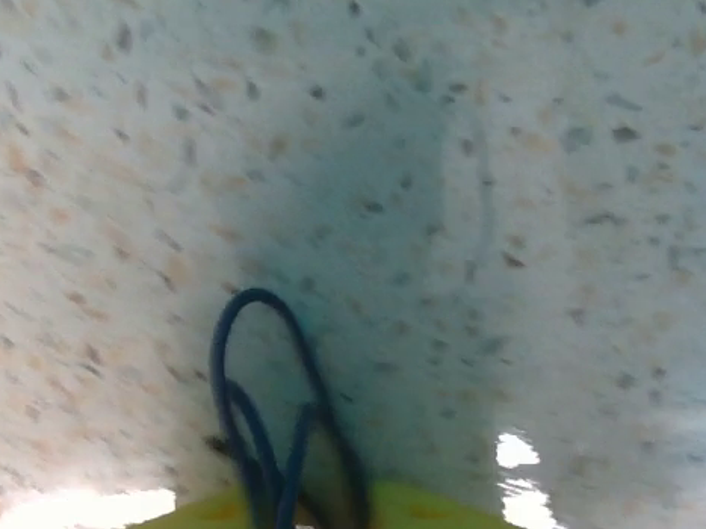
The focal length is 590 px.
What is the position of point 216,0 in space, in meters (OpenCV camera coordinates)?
(-0.018, -0.035, 0.079)

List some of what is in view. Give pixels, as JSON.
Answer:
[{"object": "thin dark wire", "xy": [257, 295]}]

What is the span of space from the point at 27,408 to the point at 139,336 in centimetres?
2.2

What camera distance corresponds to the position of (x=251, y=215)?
0.275 ft

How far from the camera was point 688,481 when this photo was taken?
9.3 cm

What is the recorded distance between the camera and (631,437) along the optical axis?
0.091 metres

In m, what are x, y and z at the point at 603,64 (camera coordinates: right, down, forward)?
(0.033, -0.026, 0.082)

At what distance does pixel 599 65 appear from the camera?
0.082m

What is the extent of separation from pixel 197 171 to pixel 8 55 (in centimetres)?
3.0

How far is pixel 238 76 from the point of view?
8.0cm

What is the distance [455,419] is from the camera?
0.295 ft

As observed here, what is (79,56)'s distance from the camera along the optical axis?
0.079m

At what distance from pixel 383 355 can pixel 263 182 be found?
31mm

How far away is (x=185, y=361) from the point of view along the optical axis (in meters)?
0.087

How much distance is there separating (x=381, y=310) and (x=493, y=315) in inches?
0.64
